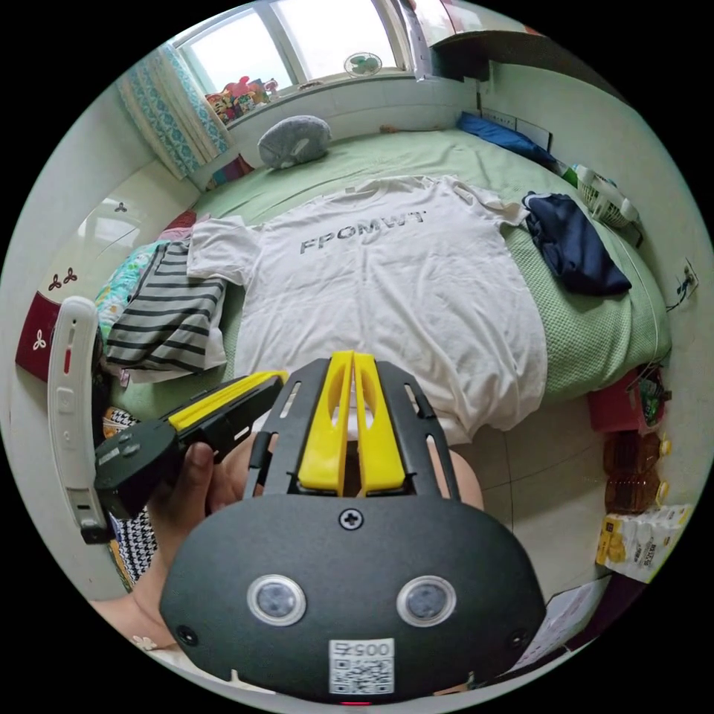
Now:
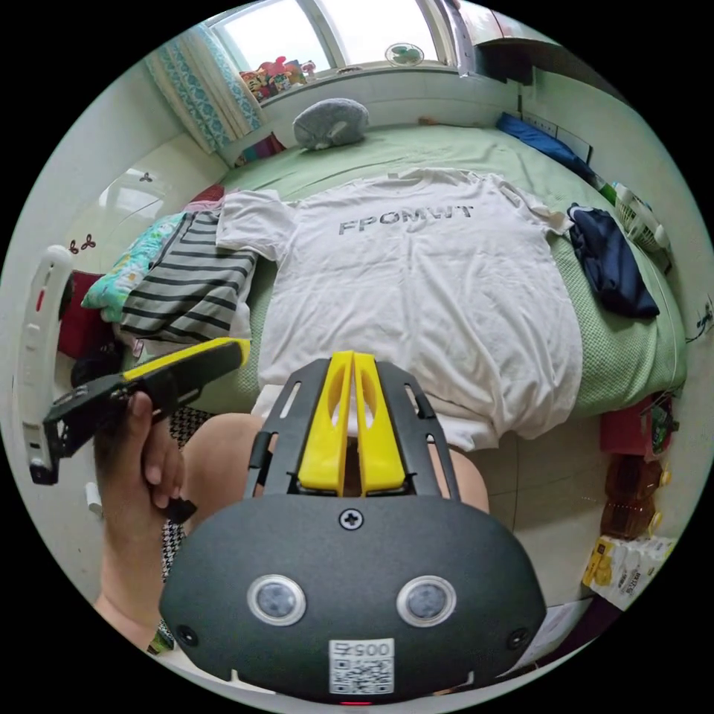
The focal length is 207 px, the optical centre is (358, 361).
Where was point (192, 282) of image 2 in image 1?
[167, 312]
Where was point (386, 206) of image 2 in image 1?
[343, 221]
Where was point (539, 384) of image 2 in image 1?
[500, 376]
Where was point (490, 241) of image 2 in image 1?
[442, 242]
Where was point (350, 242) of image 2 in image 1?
[310, 260]
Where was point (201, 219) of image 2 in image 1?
[172, 250]
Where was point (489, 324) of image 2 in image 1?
[442, 324]
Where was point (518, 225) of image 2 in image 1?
[471, 223]
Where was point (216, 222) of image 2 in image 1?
[186, 253]
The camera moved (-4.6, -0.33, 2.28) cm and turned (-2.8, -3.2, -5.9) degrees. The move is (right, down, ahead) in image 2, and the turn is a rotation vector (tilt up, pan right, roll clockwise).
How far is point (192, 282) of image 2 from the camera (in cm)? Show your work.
Same point in image 1: (167, 312)
Lens distortion: too large to triangulate
Estimated depth ≈ 35.3 cm
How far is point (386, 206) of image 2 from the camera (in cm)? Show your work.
Same point in image 1: (343, 221)
Lens distortion: too large to triangulate
Estimated depth ≈ 46.3 cm
